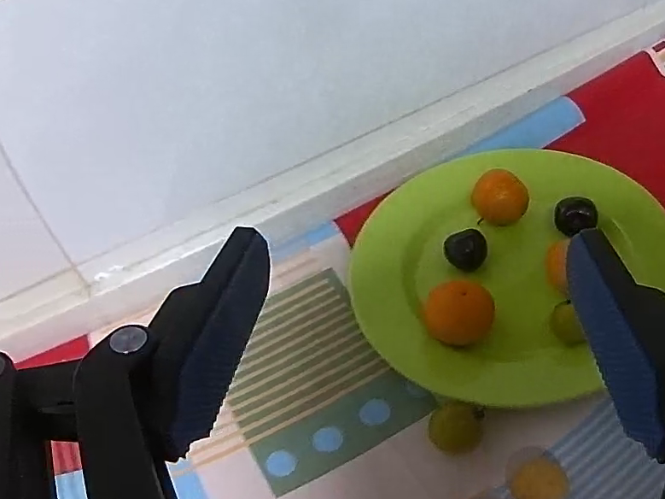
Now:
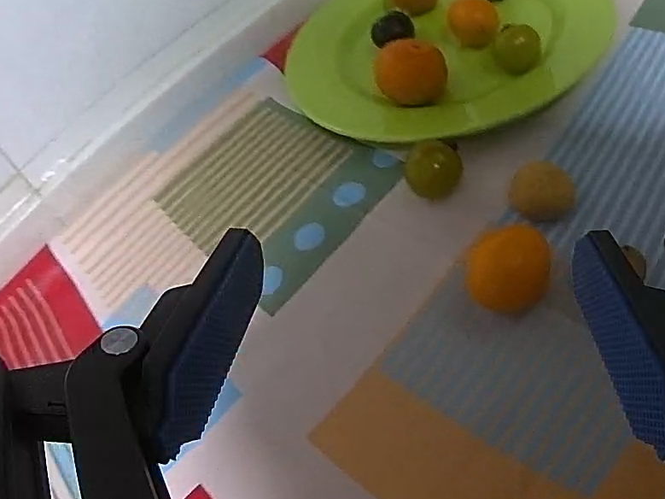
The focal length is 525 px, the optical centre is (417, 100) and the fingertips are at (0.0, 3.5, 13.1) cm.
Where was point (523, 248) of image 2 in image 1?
out of view
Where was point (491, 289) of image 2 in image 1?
out of view
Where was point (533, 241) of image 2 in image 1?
out of view
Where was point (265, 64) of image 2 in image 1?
[336, 232]
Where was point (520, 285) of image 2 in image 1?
out of view
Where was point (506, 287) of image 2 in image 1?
out of view
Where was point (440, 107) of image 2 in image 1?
[479, 358]
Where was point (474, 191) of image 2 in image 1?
[485, 459]
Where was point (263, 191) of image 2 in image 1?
[301, 372]
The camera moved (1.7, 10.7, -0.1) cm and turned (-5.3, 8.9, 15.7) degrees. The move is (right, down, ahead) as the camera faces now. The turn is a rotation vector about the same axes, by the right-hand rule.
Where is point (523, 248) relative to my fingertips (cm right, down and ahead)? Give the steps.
Match in image 1: out of view, so can't triangulate
Estimated depth ≈ 19.2 cm
Right of the camera ≈ 4.0 cm
Down from the camera ≈ 5.6 cm
From the fingertips = (right, down, depth) - fingertips = (4.0, 5.6, 19.2) - (0.0, 3.5, 13.1) = (4.0, 2.1, 6.1) cm
Would closing now pinch that exact spot? no
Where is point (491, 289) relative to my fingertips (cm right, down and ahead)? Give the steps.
Match in image 1: out of view, so can't triangulate
Estimated depth ≈ 18.4 cm
Right of the camera ≈ 2.7 cm
Down from the camera ≈ 7.0 cm
From the fingertips = (right, down, depth) - fingertips = (2.7, 7.0, 18.4) - (0.0, 3.5, 13.1) = (2.7, 3.5, 5.3) cm
Would closing now pinch that exact spot? no
